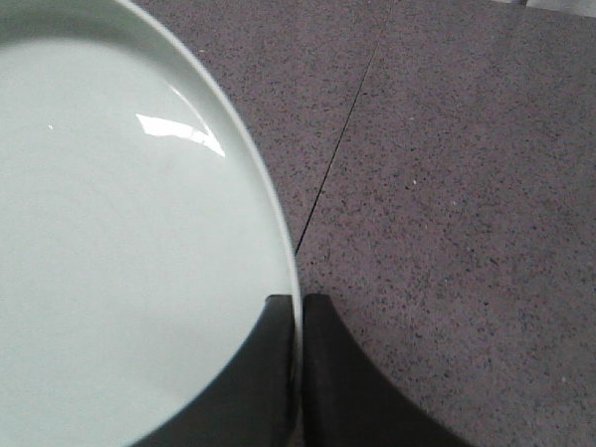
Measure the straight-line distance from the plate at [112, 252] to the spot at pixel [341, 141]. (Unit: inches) Straight line: 10.6 inches.
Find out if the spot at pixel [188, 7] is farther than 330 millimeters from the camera Yes
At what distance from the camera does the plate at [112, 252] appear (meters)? It's about 0.149 meters away.
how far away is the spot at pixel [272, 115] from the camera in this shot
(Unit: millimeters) About 401 millimeters from the camera.
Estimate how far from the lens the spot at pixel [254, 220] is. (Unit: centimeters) Looks like 13.8 centimeters.
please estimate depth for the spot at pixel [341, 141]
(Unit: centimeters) Estimated at 39.0 centimeters.
